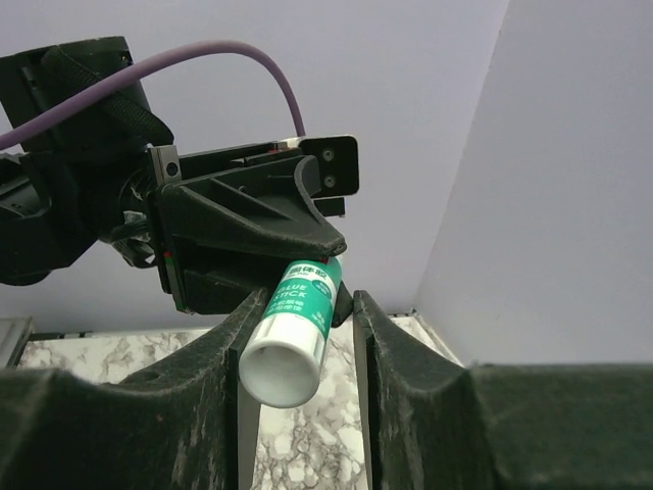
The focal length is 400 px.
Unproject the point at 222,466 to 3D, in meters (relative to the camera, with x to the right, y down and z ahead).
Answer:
(-0.021, 0.042, 0.077)

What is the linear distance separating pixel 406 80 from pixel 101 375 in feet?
2.185

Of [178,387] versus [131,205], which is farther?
[131,205]

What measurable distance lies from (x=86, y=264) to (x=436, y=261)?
0.660m

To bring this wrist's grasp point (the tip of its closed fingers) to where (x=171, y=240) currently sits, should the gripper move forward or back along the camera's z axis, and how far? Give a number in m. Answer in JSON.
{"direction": "forward", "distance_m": 0.024}

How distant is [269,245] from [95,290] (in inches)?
25.66

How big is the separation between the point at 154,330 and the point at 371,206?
45.4cm

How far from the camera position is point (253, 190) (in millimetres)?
199

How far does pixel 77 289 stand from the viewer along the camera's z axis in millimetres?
662

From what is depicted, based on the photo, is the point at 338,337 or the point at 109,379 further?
the point at 338,337

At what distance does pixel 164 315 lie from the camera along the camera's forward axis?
74.0 centimetres

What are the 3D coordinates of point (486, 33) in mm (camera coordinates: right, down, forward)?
(265, -363, 670)

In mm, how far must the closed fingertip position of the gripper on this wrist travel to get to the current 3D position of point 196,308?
64

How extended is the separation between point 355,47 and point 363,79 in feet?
0.161

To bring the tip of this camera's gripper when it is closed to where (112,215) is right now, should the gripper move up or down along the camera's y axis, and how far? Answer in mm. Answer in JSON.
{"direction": "up", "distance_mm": 39}

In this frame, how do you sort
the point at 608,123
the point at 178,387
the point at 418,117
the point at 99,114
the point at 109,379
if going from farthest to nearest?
the point at 418,117 → the point at 109,379 → the point at 608,123 → the point at 99,114 → the point at 178,387

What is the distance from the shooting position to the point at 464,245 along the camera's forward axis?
0.774 metres

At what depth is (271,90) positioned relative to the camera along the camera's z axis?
0.600 metres

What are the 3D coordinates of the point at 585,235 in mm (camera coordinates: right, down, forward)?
(353, -17, 548)

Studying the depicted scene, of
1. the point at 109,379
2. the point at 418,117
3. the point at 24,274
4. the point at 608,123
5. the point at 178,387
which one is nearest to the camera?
the point at 178,387

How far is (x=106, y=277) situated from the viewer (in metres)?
0.667

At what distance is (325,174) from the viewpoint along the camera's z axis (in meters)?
0.276

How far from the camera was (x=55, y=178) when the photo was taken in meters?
0.234

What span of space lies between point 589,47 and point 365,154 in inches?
13.87

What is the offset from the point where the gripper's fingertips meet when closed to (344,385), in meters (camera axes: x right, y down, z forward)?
(0.030, 0.208, 0.512)

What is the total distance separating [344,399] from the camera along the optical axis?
635 mm
